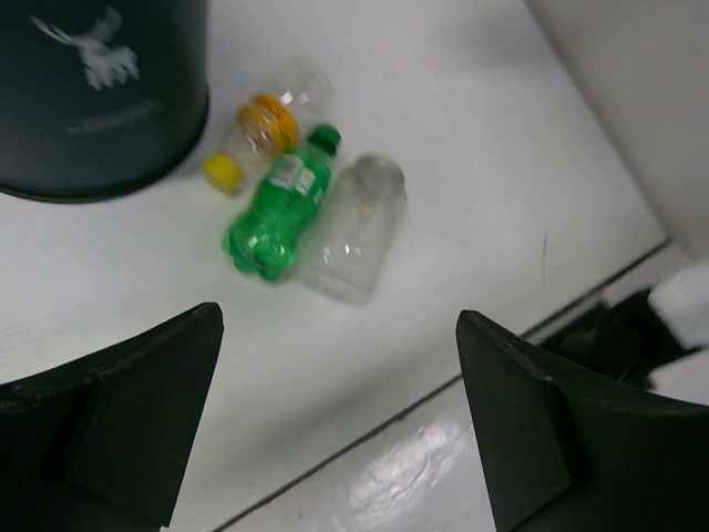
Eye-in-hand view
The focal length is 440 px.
To get the green bottle @ x=264, y=235 farther from the gripper, should someone slide it right or left in the camera image?
Left

Reading the image from its top edge downward, does the green cap @ x=326, y=137 come after the green bottle @ x=264, y=235?
No

